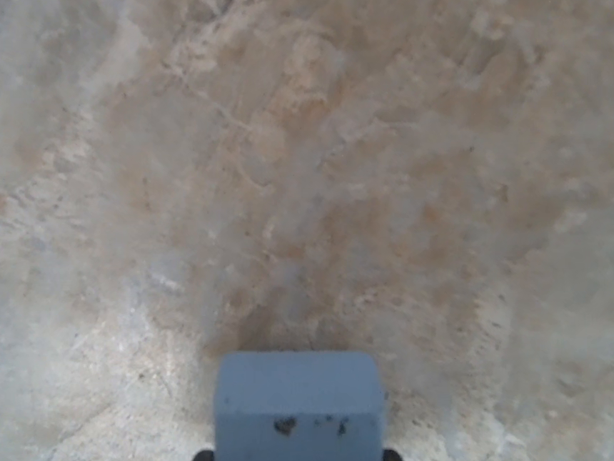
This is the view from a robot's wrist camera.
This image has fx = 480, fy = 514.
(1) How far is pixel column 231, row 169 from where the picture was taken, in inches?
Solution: 3.3
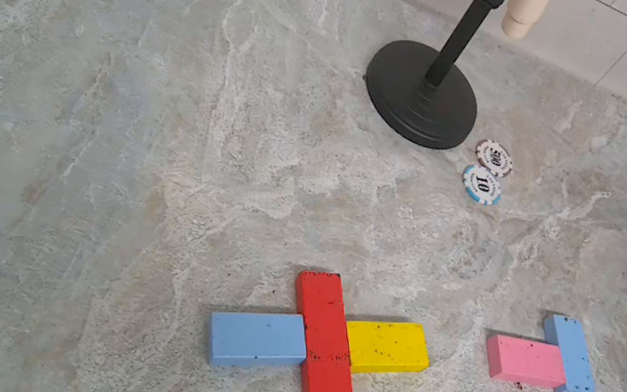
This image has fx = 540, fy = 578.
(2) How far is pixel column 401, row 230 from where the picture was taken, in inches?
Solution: 17.0
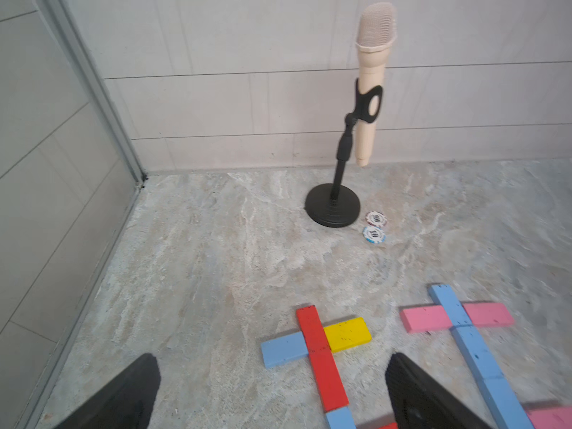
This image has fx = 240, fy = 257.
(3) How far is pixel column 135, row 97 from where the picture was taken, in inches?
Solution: 19.7
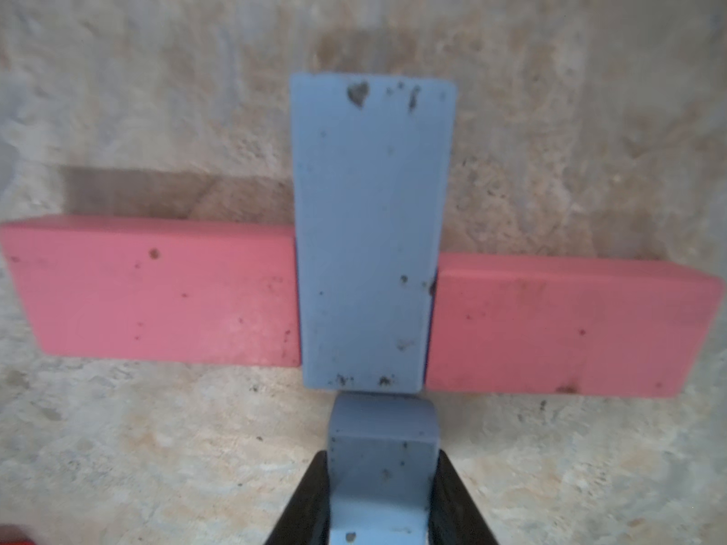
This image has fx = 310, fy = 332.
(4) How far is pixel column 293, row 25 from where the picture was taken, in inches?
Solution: 2.5
